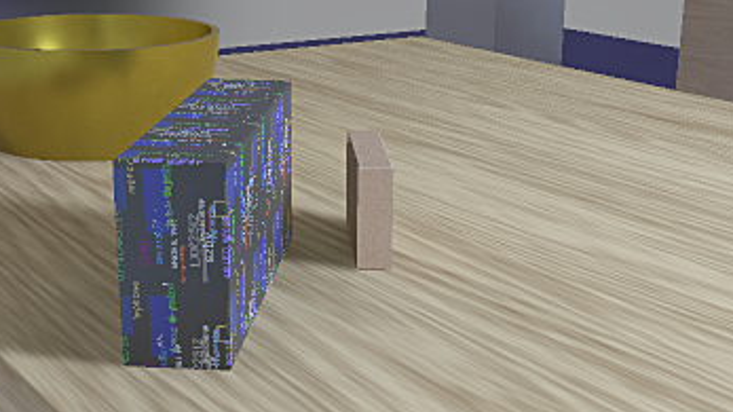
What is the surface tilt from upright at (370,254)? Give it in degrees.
0

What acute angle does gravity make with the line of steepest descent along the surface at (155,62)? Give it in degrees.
6

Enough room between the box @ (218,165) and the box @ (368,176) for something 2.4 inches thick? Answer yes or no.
No

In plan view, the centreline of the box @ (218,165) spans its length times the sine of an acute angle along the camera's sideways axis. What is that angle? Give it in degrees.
5

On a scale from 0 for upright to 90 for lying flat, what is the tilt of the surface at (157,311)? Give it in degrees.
0

